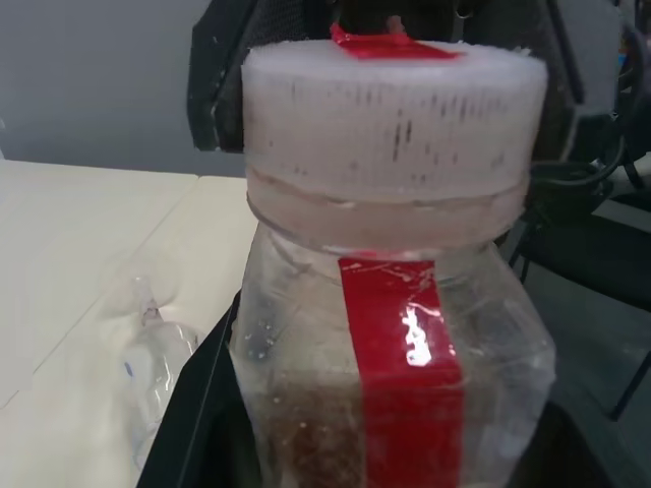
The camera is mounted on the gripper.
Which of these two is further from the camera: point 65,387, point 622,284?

point 622,284

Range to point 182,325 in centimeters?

32.5

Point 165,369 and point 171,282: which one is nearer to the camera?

point 165,369

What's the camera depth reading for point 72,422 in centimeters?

25.9

